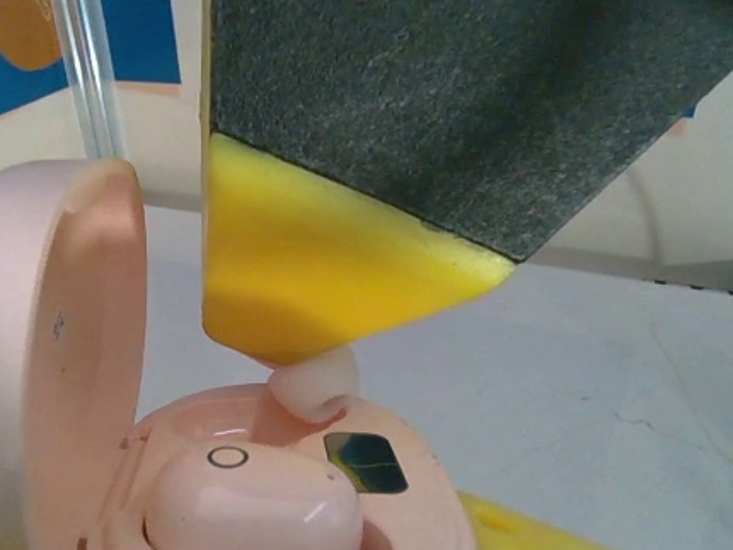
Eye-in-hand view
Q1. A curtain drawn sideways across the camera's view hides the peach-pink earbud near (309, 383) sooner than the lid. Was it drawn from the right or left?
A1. right

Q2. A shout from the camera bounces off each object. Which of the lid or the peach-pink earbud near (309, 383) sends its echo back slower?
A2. the peach-pink earbud

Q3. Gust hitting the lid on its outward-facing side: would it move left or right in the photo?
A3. right

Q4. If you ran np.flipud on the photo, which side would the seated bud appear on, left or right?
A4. left

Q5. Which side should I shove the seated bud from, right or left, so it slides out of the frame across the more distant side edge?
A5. left

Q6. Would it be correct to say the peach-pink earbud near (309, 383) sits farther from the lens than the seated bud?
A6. yes

